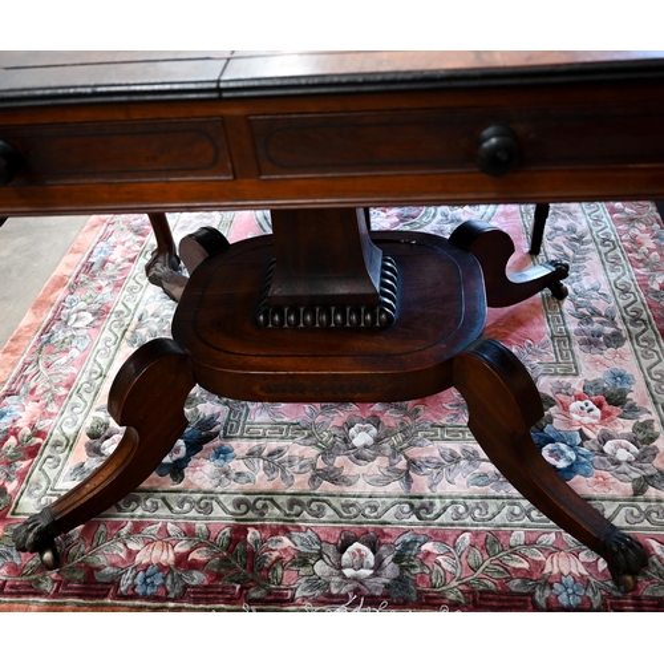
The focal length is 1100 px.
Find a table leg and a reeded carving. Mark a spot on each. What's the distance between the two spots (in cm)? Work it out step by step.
Table leg: pixel (523, 458), depth ~ 152.3 cm
Reeded carving: pixel (335, 310), depth ~ 156.4 cm
Difference in the image plane ~ 33.3 cm
Depth difference = 156.4 - 152.3 = 4.1 cm
Total distance = sqrt(difference in the image plane**2 + depth difference**2) = sqrt(33.3**2 + 4.1**2) = 33.6 cm
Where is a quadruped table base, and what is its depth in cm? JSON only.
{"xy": [337, 352], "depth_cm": 153.5}
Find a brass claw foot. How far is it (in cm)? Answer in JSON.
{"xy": [623, 558], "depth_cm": 148.3}
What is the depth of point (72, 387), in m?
1.89
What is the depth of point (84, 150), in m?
1.26
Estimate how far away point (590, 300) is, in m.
1.97
